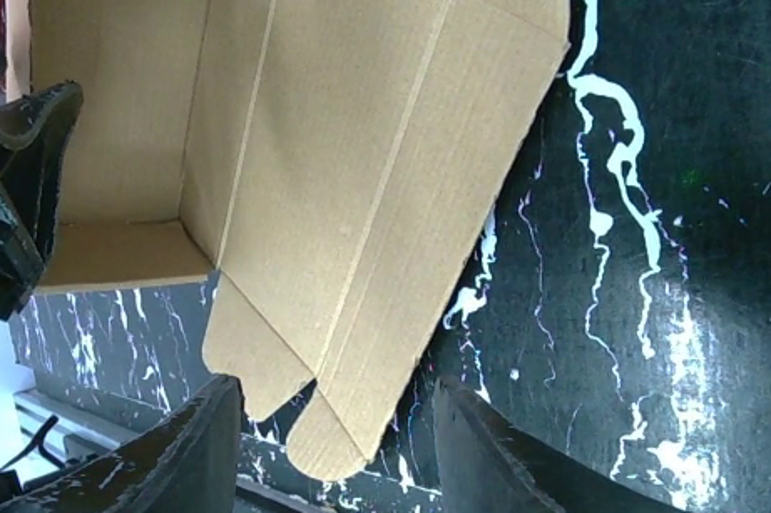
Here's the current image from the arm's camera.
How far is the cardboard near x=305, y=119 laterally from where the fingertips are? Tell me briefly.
0.6 in to the left.

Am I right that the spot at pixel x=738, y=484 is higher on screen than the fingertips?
No.

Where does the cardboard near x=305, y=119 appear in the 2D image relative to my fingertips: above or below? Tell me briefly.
In the 2D image, the cardboard near x=305, y=119 is above the fingertips.

